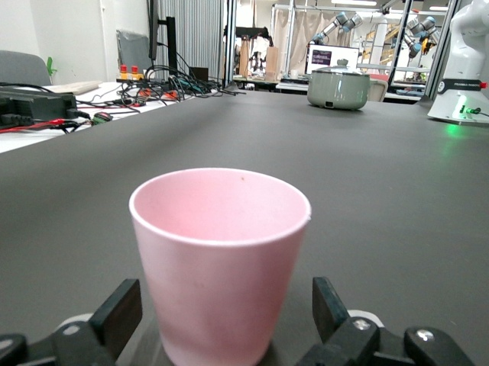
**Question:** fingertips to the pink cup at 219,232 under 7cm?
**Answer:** Yes

